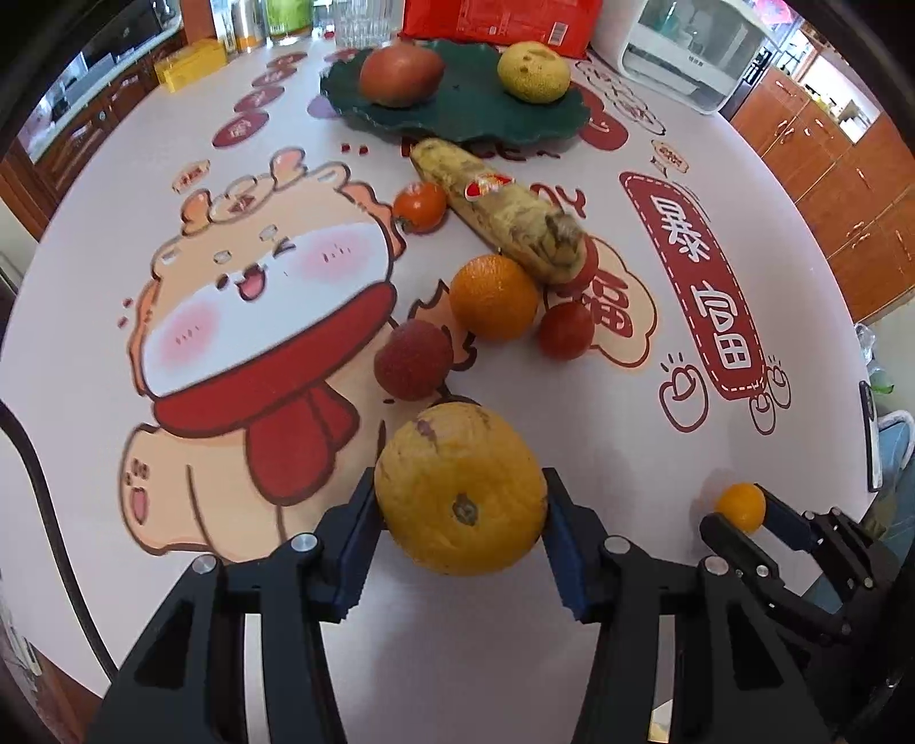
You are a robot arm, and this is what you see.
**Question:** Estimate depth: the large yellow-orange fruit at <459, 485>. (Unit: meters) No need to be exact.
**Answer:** The camera is 0.09 m from the large yellow-orange fruit at <459, 485>.

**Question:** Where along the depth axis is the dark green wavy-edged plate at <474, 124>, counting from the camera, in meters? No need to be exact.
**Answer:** I'd say 0.22 m.

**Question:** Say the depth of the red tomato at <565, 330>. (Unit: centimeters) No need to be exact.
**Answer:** Looks like 15 cm.

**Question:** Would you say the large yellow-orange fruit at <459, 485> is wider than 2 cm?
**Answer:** yes

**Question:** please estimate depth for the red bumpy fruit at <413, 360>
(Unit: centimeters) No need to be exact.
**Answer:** The red bumpy fruit at <413, 360> sits about 13 cm away.

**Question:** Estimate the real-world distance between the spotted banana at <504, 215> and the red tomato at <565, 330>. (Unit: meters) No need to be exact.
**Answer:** It comes to 0.06 m.

